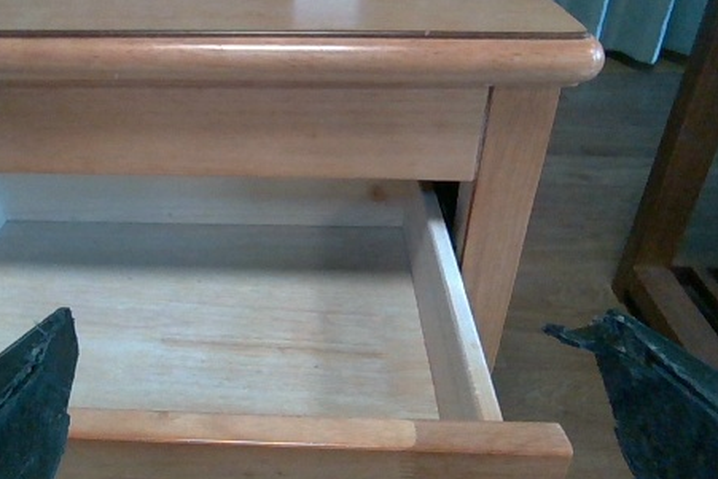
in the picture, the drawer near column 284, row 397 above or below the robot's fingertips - below
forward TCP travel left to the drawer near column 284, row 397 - 187 mm
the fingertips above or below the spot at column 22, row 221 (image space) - below
